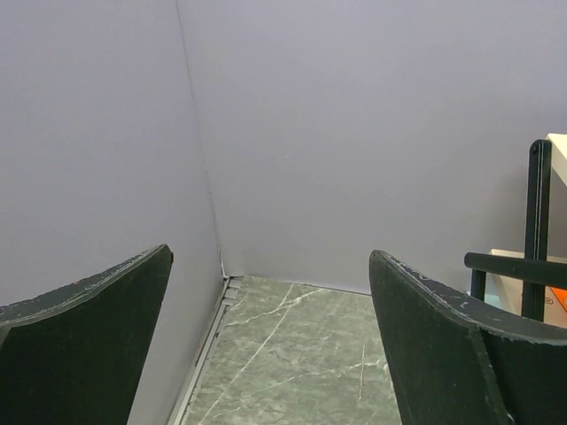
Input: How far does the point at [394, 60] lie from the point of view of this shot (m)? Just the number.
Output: 0.466
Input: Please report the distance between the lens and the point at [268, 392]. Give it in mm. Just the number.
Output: 605
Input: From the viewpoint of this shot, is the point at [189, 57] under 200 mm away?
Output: No
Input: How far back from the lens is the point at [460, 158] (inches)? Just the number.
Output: 20.8
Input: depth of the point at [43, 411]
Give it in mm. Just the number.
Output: 75
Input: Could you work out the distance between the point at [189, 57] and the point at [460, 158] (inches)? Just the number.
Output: 17.3
